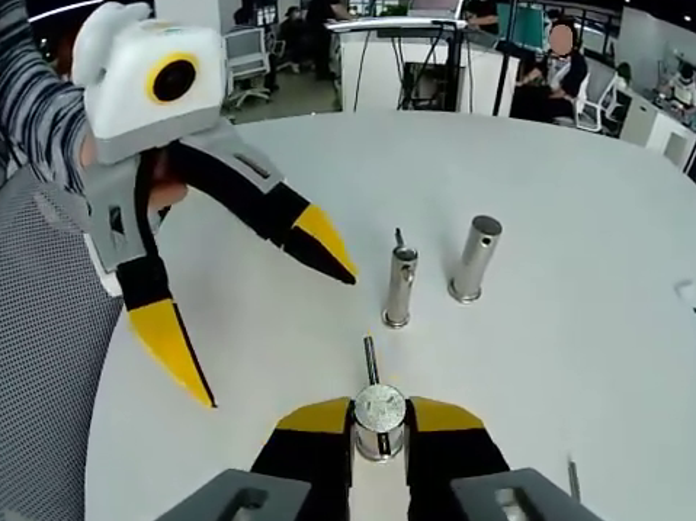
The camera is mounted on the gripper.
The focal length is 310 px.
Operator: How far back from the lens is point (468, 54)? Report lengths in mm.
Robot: 1506 millimetres
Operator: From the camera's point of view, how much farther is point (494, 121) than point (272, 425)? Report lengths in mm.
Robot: 331 millimetres
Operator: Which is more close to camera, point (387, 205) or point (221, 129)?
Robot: point (221, 129)
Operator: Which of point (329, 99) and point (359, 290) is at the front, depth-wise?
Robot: point (359, 290)
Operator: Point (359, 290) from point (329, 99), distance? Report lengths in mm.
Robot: 3178 millimetres
